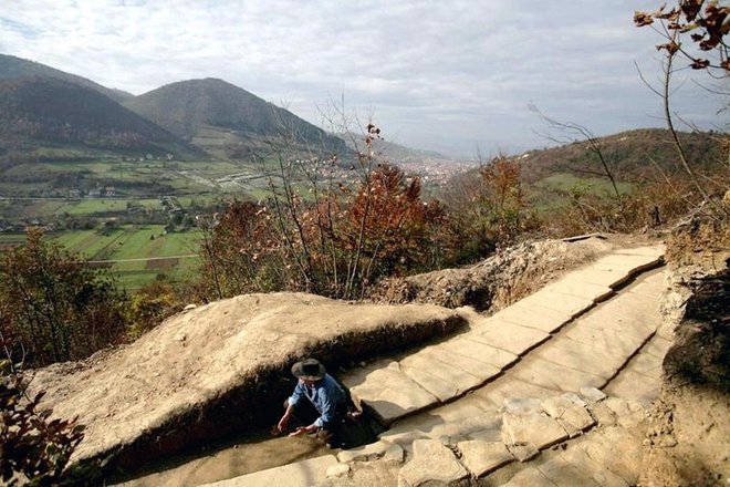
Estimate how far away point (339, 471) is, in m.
3.260
